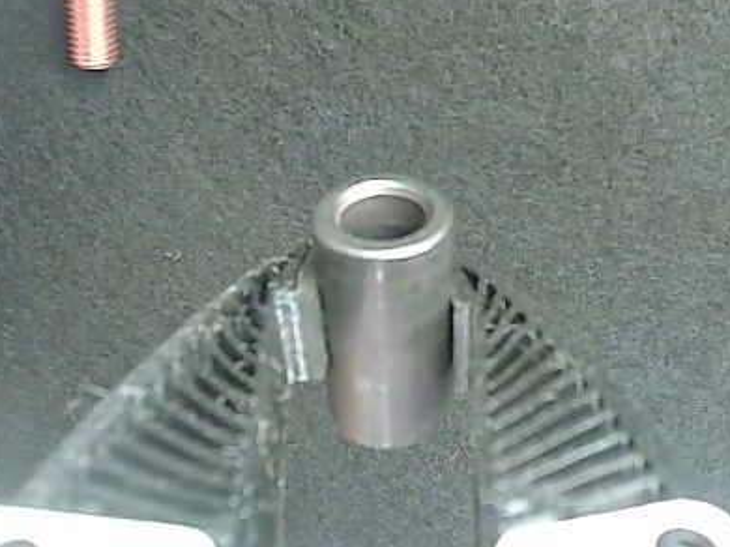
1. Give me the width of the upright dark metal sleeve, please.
18 mm.
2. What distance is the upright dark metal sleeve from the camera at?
115 mm.
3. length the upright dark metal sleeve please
41 mm.
